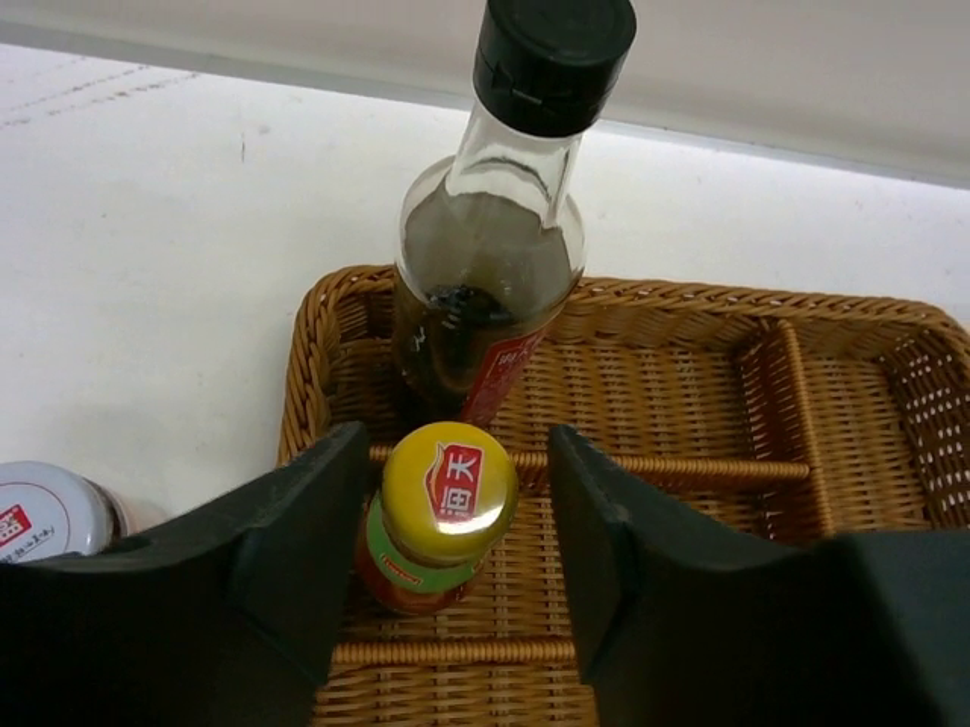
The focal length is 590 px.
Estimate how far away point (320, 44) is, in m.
0.452
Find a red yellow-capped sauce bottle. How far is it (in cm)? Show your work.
Pixel: (446, 500)
Edge pixels: (376, 494), (495, 544)
Size in pixels = sqrt((495 - 376)^2 + (544 - 494)^2) = 129 px
Actual size: about 3.1 cm
Depth = focal length * actual size / size in pixels = 590 * 3.1 / 129 = 14.2 cm
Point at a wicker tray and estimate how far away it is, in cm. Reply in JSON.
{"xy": [807, 417], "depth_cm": 31.8}
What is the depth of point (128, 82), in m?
0.416
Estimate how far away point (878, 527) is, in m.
0.354
